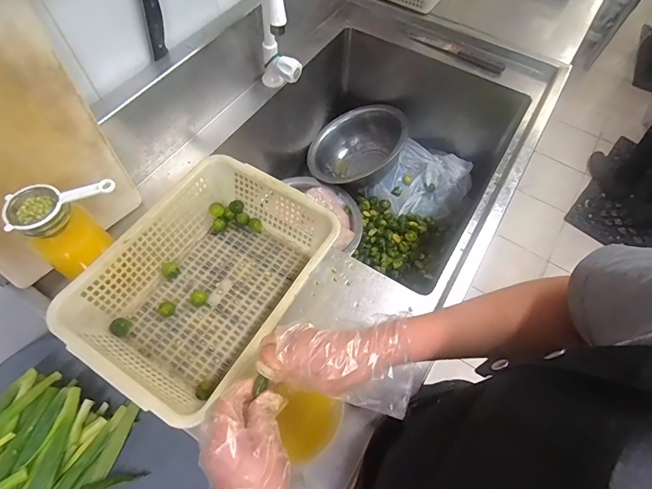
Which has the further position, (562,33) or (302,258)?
(562,33)

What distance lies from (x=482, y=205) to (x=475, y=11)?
834 millimetres

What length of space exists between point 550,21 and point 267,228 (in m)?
1.158

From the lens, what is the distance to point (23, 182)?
0.526 metres

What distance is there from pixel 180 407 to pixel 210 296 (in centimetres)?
18.4

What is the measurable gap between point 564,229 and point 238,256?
167.9 cm

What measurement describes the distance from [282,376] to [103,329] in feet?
1.051

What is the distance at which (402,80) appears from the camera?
1066 millimetres

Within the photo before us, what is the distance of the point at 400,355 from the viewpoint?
37.1cm

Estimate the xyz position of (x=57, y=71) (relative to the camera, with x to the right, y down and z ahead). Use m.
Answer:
(-0.365, -0.235, 0.511)

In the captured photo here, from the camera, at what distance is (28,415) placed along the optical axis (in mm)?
568

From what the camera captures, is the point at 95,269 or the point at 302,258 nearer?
the point at 95,269

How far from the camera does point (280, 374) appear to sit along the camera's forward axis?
0.392 metres

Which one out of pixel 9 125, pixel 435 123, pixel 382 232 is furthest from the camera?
pixel 435 123

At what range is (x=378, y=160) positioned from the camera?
3.853 feet

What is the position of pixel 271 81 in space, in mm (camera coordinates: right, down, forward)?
(-126, -376, 866)

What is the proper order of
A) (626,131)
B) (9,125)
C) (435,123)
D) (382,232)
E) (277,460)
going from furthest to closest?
(626,131), (435,123), (382,232), (9,125), (277,460)

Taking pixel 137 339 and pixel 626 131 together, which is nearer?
pixel 137 339

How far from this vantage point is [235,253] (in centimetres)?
64.9

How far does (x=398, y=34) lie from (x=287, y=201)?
0.655 meters

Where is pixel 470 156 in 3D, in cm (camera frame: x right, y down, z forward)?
(44.8, -27.4, 116.9)

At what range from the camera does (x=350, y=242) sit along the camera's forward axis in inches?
38.13

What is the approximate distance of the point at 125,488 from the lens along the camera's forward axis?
22.72 inches
